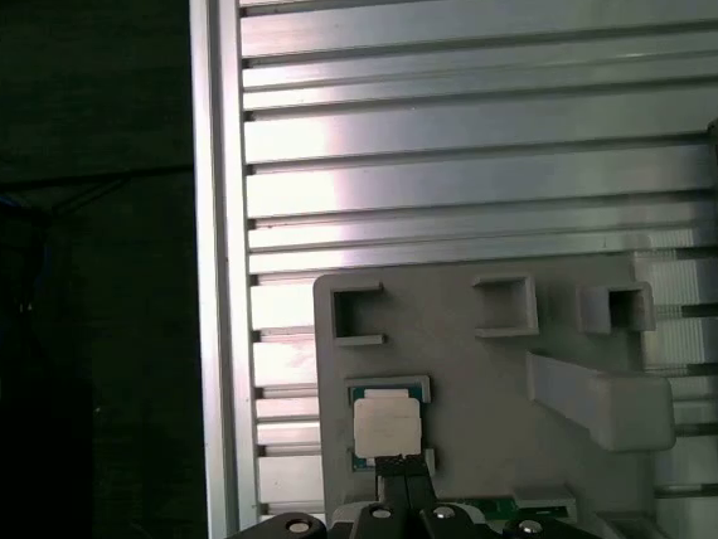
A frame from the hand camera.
**So how far away from us is the point at (353, 11) in this picture (m)? Digits only.**
0.368

**How far back from the lens is the point at (717, 520) (m)? Digits only.**
0.317

**Point to a grey holder. If something is missing from the image, reply "N/A".**
(500, 378)

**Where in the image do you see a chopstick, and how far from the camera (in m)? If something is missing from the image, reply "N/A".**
N/A

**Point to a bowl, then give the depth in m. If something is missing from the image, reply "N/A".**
N/A

